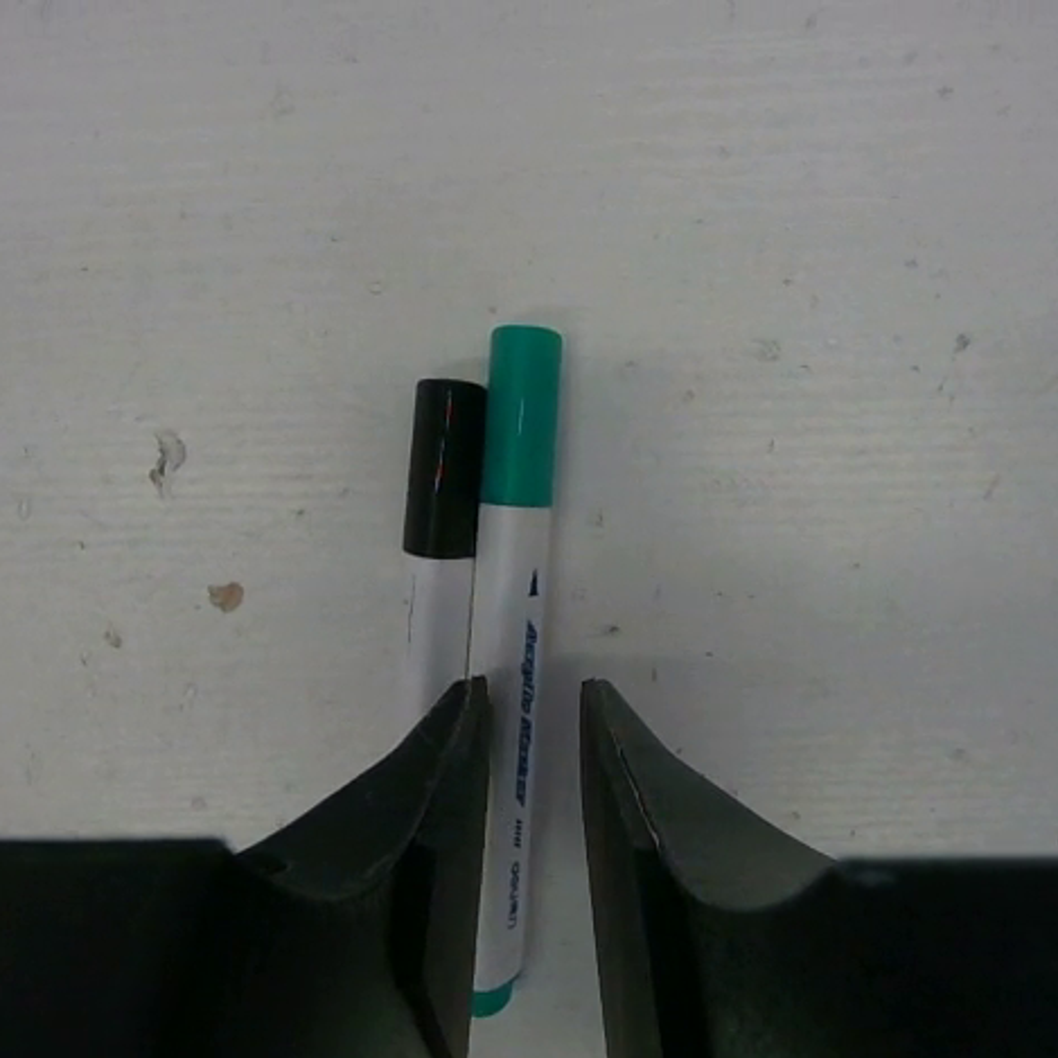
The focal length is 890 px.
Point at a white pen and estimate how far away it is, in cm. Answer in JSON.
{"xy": [513, 535], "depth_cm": 15.6}
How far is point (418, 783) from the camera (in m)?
0.094
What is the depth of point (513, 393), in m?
0.150
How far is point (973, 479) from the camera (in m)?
0.155
